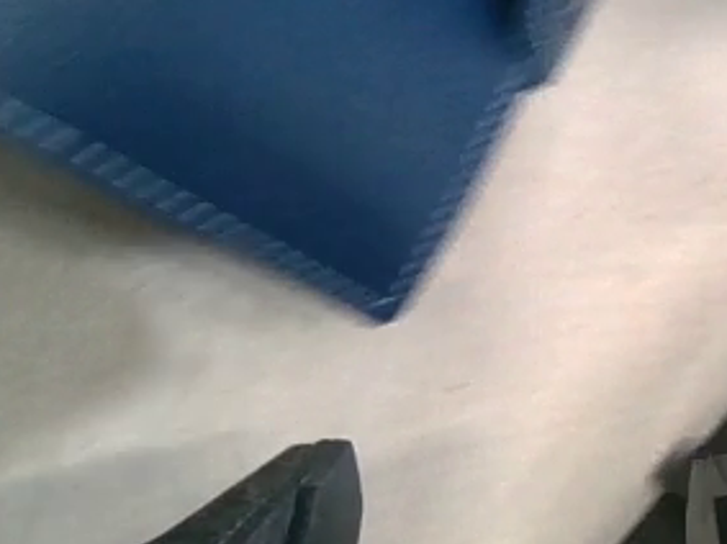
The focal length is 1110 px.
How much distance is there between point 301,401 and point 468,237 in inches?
1.59

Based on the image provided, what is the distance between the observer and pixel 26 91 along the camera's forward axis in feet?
0.39

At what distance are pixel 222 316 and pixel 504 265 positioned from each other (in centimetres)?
5.8

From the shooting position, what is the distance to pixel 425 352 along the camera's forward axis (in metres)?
0.20

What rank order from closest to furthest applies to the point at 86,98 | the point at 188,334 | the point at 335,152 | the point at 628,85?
the point at 86,98, the point at 335,152, the point at 188,334, the point at 628,85

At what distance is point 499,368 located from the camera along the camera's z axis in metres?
0.21

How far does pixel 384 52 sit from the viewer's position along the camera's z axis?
0.474 feet

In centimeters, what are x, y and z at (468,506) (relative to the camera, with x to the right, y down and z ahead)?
(2.1, 4.7, 21.9)

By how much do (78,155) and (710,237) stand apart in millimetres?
160

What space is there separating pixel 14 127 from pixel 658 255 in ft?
0.49

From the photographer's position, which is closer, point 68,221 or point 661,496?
point 68,221

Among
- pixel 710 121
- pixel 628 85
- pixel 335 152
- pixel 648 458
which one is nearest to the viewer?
pixel 335 152

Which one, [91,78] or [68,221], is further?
[68,221]

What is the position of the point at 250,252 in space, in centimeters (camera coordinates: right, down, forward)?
(-1.3, -0.2, 14.1)

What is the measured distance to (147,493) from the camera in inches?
6.70

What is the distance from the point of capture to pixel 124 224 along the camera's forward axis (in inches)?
6.02

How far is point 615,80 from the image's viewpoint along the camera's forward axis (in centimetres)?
20.5

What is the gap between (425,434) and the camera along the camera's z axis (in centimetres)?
20.4

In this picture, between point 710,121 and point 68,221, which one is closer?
point 68,221

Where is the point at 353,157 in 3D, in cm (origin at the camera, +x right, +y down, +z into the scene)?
(-0.1, -1.5, 14.6)

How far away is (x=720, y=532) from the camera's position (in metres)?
0.13

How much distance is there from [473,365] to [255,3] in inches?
3.75

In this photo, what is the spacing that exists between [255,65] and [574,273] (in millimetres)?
101
